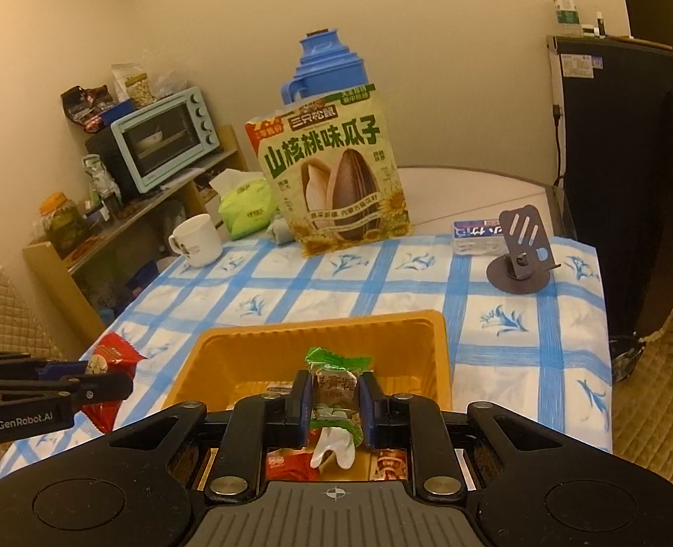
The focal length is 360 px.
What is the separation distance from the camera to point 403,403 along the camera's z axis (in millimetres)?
91

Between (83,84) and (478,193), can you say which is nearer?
(478,193)

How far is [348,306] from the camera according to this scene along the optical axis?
482 millimetres

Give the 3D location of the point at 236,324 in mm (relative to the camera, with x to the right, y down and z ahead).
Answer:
(-145, 73, 513)

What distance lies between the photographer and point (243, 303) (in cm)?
55.4

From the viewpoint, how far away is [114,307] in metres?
1.126

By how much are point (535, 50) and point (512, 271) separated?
81.1cm

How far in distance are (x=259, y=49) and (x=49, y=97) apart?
34.66 inches

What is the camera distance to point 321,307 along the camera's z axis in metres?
0.494

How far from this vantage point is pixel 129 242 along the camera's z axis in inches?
55.78

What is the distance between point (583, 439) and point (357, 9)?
121.5 centimetres

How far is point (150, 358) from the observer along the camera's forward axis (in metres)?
0.500

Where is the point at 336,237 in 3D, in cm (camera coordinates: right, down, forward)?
(0.0, -5.9, 59.3)

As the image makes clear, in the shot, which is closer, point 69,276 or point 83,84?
point 69,276

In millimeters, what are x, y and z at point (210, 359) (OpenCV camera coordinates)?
(-145, 97, 391)

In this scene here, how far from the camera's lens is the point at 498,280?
0.442 m

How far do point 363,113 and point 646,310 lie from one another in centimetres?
91.5

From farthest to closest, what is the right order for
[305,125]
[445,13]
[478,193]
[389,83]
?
[389,83] → [445,13] → [478,193] → [305,125]

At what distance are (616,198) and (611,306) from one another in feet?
1.053

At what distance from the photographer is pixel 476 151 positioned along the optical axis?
107.2 centimetres

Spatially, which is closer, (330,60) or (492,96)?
(330,60)

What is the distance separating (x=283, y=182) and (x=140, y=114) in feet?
3.135

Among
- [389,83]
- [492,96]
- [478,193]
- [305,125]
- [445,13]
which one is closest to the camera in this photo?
[305,125]
